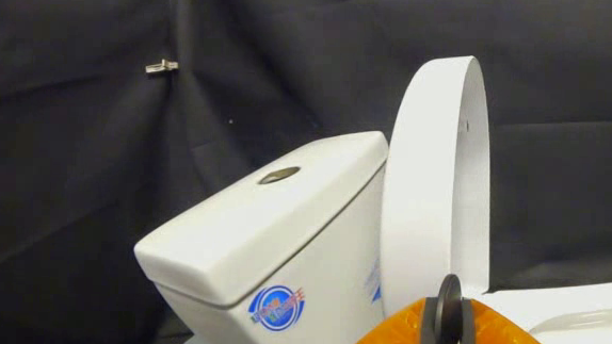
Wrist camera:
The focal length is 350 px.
**Question:** From this vantage point, how far off is the surface at [353, 165] (centimeters)? Tell me briefly.
**Answer:** Maybe 34.3cm.

**Question:** i need the depth for the black cloth wall located at [570, 74]
(Unit: centimeters) Tell me briefly.
**Answer:** It's about 57.2cm away.

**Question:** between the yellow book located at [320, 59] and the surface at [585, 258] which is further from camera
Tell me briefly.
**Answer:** No yellow book in view, so I can't say.

